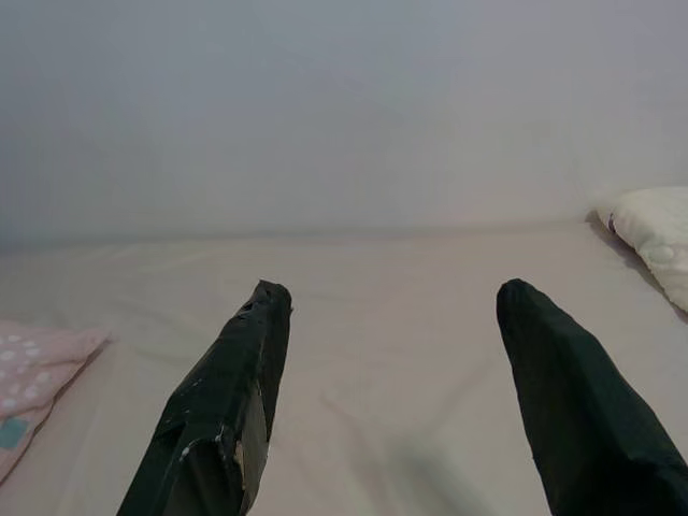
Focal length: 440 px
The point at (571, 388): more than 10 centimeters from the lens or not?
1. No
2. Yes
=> 1.
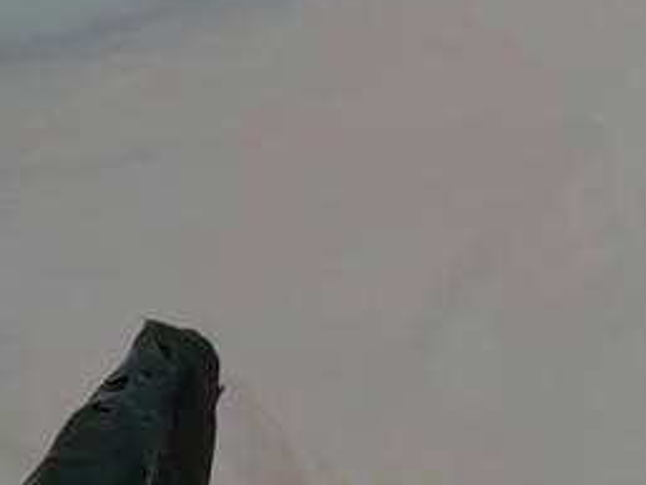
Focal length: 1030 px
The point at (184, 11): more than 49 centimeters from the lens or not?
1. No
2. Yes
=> 2.
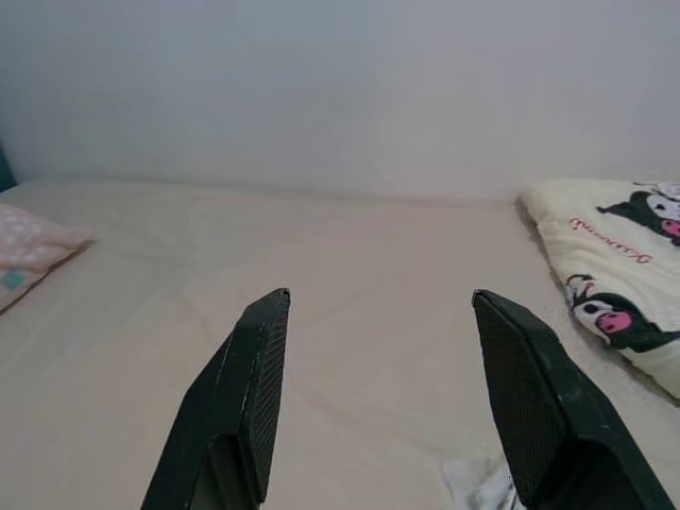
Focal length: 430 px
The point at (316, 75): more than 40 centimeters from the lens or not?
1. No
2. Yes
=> 2.
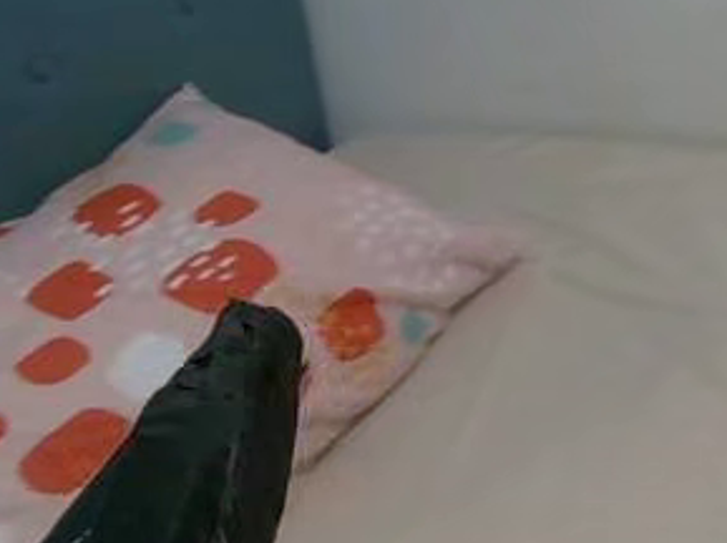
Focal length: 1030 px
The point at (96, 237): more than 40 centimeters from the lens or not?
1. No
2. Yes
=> 2.
